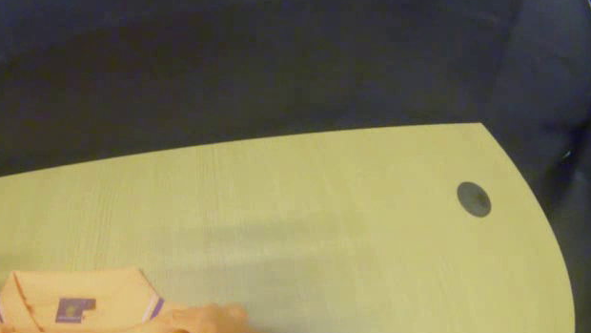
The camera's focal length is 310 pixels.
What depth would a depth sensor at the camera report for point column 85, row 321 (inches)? Around 7.9 inches
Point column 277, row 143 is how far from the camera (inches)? Around 16.6 inches
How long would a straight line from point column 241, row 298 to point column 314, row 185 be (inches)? Around 6.9 inches
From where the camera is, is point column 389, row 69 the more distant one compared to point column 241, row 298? Yes
